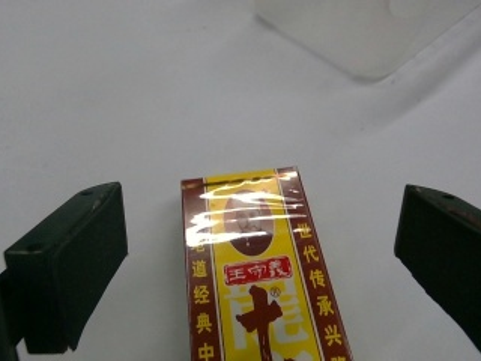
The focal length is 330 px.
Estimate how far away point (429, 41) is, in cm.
24.5
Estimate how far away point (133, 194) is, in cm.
18.7
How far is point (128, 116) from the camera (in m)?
0.22
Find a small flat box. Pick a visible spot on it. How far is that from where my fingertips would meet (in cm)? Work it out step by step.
Where the fingertips would meet: pixel (256, 202), depth ≈ 11.4 cm
Small flat box: pixel (259, 271), depth ≈ 13.6 cm
Forward = object depth - fingertip depth = 13.6 - 11.4 = 2.2 cm
Right of the fingertips ≈ 0.3 cm
Down from the fingertips ≈ 3.0 cm
Distance = sqrt(forward^2 + right^2 + down^2) = sqrt(2.2^2 + 0.3^2 + 3.0^2) = 3.7 cm
